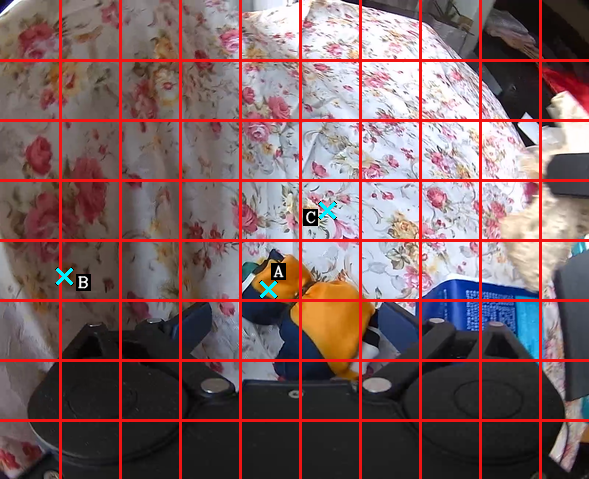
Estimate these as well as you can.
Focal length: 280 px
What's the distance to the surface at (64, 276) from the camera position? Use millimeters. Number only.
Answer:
85
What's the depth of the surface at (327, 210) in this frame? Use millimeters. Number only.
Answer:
220
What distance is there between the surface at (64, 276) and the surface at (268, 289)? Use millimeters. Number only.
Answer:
105
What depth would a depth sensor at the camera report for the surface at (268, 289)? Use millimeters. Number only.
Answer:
148
